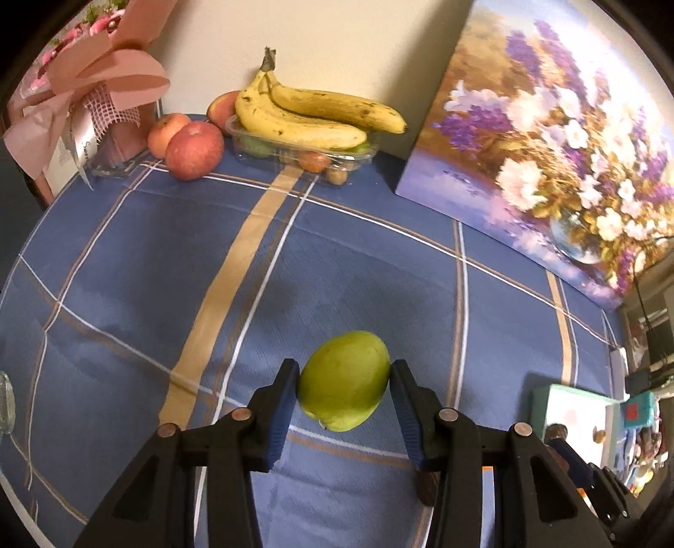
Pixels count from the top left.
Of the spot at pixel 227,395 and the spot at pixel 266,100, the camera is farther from the spot at pixel 266,100.
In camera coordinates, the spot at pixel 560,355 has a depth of 25.8 centimeters.
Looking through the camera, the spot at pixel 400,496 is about 16.7 centimeters away.
